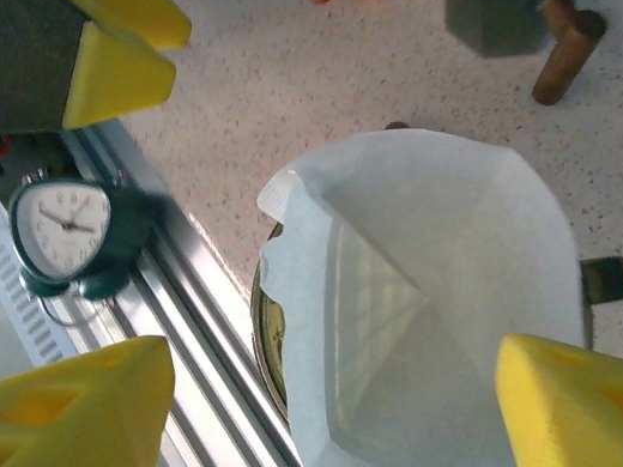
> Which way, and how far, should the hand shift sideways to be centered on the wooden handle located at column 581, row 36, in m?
0.131 m to the right
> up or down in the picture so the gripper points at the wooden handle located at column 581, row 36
up
